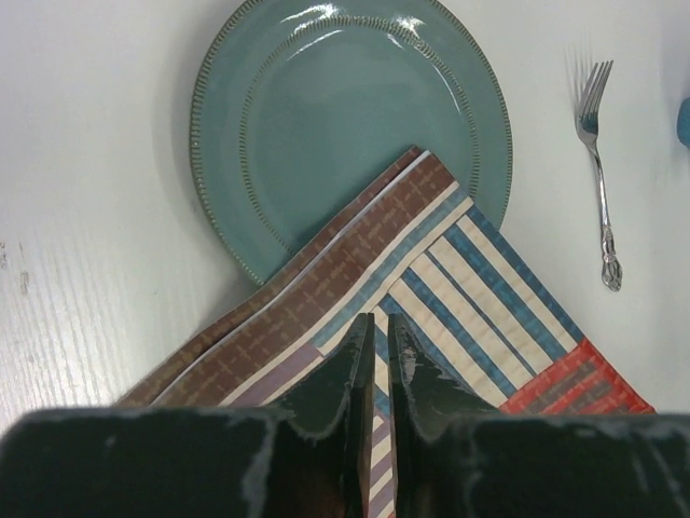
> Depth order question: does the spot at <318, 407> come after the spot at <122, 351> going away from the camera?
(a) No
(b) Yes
a
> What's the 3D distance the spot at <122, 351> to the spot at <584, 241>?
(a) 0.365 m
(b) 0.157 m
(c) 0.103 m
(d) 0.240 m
a
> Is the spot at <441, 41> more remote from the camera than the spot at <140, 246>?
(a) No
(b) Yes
b
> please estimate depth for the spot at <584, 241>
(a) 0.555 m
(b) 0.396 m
b
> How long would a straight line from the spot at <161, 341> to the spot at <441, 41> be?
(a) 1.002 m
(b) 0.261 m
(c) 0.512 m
b
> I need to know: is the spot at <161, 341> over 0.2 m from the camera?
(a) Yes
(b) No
a
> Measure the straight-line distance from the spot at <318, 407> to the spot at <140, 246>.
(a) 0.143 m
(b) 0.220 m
b
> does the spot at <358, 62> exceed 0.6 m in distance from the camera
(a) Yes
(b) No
b
